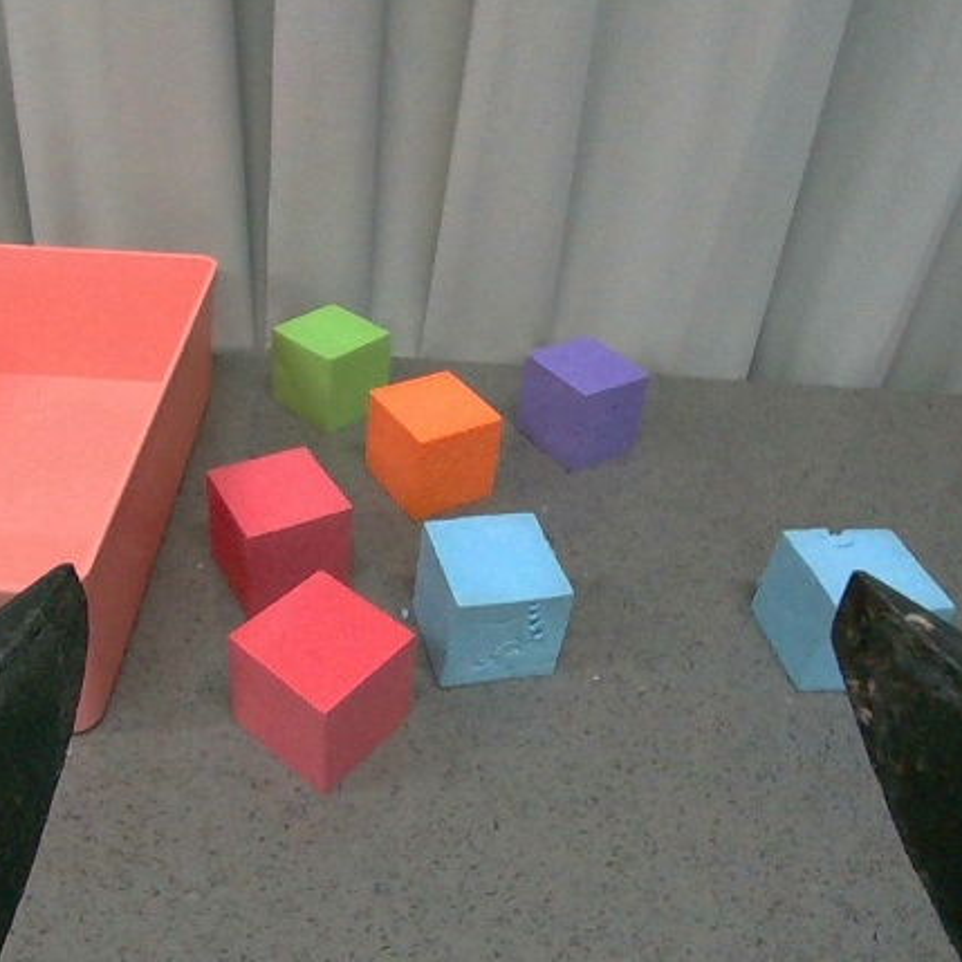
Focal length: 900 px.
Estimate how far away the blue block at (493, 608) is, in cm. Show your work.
Physical size ≈ 8.0 cm
Edge pixels: (484, 517), (501, 678)
Size in pixels = √((501 - 484)² + (678 - 517)²) = 162 px
Depth = focal length × physical size / size in pixels = 900 × 8.0 / 162 = 44.4 cm
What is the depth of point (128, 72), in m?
0.609
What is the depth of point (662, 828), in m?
0.387
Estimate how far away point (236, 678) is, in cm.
39.9
